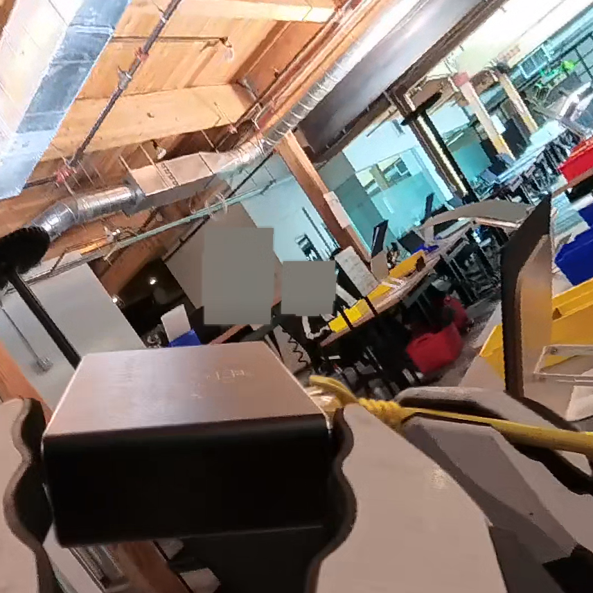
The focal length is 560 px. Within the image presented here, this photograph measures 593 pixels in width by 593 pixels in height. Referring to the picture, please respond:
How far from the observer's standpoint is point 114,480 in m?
0.107

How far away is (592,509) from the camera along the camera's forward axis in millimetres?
179

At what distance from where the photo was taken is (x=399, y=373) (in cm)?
462.3

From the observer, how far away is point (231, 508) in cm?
11.3

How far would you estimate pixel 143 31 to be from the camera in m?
4.777

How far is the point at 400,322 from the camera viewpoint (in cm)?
509.2

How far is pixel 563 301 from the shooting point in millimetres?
1601

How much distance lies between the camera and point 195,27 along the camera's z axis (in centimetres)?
526.6
